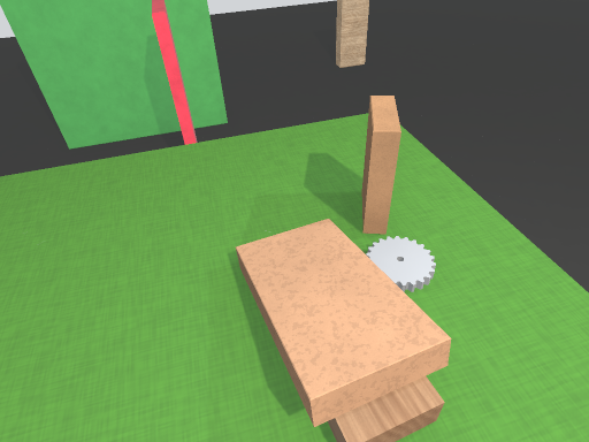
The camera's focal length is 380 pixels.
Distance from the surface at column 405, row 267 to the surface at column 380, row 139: 94 mm
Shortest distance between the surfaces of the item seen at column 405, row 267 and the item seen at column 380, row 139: 10 mm
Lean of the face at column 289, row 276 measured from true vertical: 79 deg
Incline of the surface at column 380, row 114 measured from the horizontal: 0 deg
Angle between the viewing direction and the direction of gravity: 50 deg
